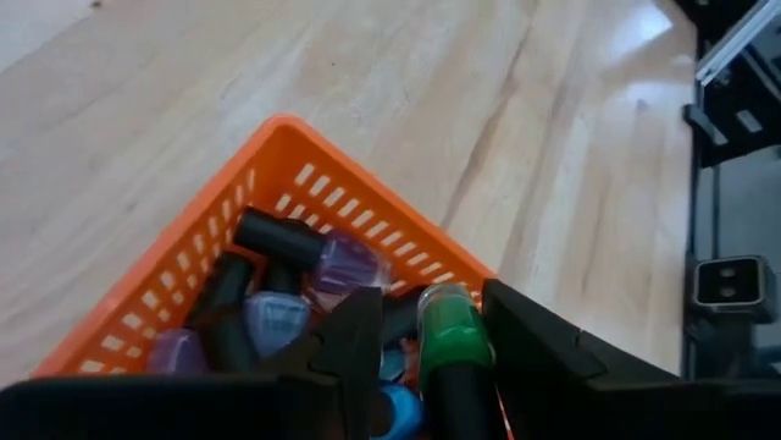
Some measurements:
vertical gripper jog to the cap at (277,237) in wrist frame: Up: 2 mm.
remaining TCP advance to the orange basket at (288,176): 44 mm.
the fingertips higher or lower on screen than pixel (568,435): Higher.
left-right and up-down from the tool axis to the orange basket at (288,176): Left: 48 mm / up: 23 mm.
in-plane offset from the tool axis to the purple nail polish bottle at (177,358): Left: 78 mm / down: 26 mm.
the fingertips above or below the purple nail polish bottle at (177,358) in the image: Above.
